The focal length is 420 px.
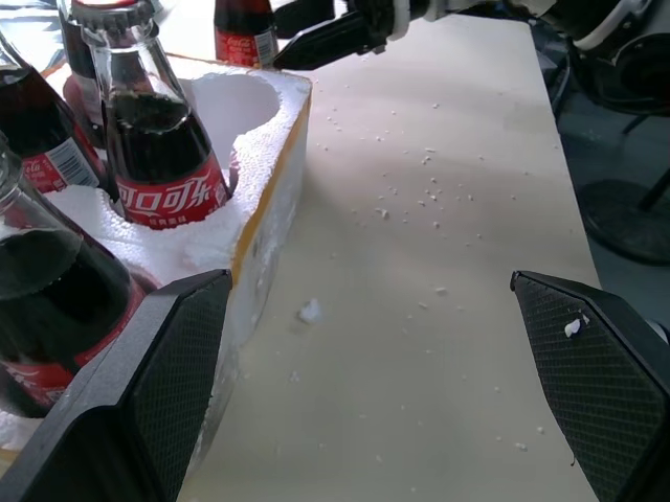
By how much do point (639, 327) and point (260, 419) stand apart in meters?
0.203

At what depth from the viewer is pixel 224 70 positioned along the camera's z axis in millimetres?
280

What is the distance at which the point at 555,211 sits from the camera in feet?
1.170

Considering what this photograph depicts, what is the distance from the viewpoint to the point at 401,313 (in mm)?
279

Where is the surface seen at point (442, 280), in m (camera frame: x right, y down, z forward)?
(0.078, 0.021, 0.299)

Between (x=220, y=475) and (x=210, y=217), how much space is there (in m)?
0.132

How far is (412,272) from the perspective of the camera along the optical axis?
30.3 centimetres

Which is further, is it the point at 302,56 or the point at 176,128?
the point at 302,56

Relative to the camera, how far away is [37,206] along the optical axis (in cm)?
11.7

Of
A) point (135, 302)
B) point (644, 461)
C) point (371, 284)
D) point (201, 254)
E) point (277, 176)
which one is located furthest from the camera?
point (371, 284)

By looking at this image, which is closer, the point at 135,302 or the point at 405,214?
the point at 135,302

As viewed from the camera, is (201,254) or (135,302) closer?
(135,302)

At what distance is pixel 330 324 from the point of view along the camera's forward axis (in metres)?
0.270

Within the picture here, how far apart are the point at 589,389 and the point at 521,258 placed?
0.872 ft

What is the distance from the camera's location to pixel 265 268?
10.07 inches

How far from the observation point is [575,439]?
0.078 meters

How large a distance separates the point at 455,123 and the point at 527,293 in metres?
0.379

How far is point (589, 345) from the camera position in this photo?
7.2 cm

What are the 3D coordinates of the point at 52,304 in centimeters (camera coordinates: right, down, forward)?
(-8.4, 1.6, 12.2)

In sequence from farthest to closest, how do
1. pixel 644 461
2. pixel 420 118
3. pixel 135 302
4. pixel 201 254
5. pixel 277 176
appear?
pixel 420 118 → pixel 277 176 → pixel 201 254 → pixel 135 302 → pixel 644 461

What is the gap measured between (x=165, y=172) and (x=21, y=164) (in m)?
0.076

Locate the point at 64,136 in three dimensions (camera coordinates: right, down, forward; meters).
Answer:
(-0.133, -0.057, 0.202)
